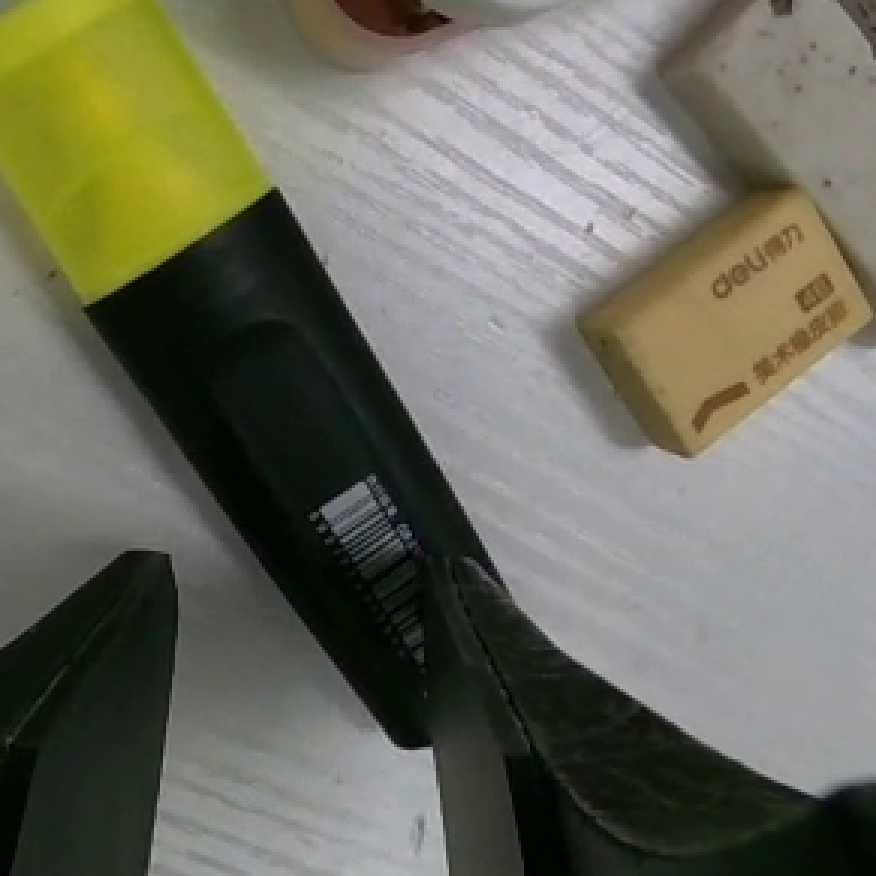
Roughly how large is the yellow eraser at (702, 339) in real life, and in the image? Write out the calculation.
Actual size ≈ 3.4 cm
Opposite edges: (625, 398), (835, 241)
Size in pixels = √((835 − 625)² + (398 − 241)²) = 262 px
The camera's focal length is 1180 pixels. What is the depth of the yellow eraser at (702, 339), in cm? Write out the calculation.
Depth = focal length × actual size / size in pixels = 1180 × 3.4 / 262 = 15.3 cm
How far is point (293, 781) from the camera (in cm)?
16.5
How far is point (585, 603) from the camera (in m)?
0.170
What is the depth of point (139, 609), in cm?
12.6
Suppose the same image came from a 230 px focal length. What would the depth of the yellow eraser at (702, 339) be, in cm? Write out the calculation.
Depth = focal length × actual size / size in pixels = 230 × 3.4 / 262 = 3.0 cm
